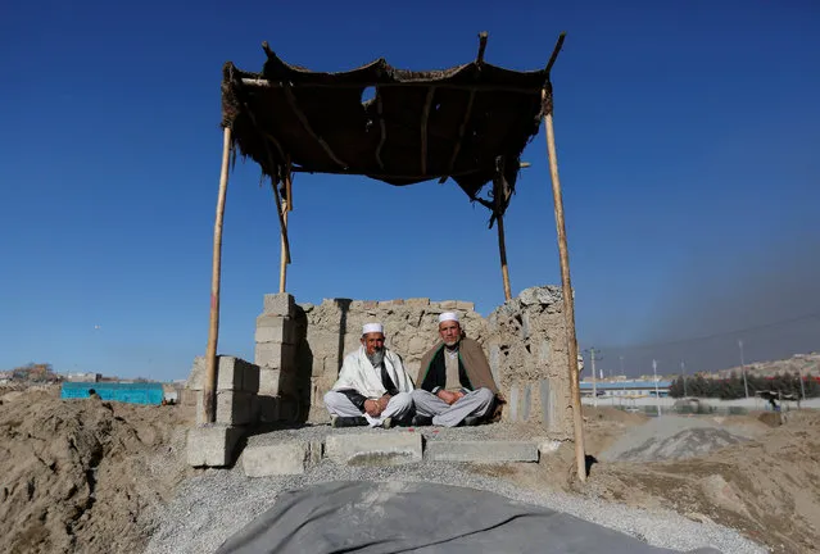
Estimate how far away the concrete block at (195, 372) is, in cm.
547.7
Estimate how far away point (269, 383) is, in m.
6.859
